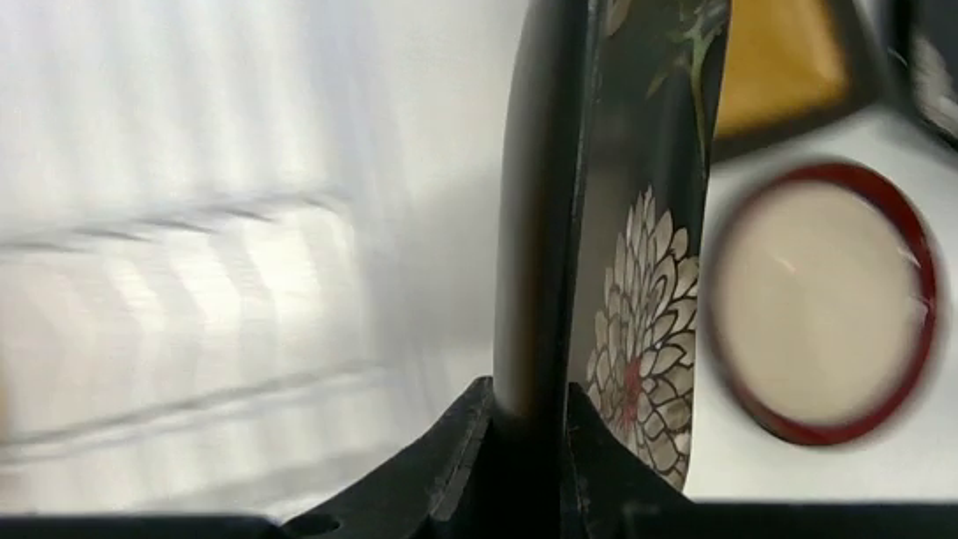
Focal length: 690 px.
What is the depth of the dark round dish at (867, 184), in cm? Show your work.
Actual size ≈ 20.0 cm
Edges: (773, 179), (876, 427)
Apparent size = √((876 − 773)² + (427 − 179)²) = 269 px
Depth = focal length × actual size / apparent size = 690 × 20.0 / 269 = 51.3 cm
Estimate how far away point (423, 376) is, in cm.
40.8
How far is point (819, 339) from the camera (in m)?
0.500
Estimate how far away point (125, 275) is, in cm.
35.6
